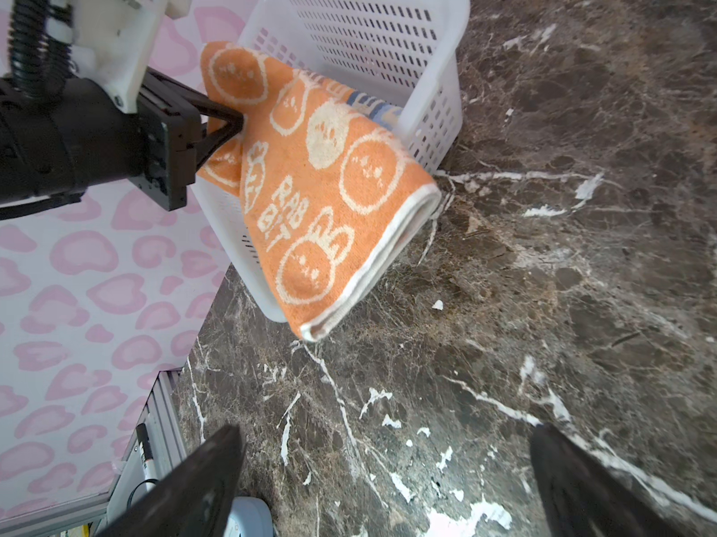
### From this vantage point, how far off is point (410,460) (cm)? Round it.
26 cm

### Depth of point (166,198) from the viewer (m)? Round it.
0.23 m

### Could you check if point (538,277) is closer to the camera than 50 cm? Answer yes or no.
yes

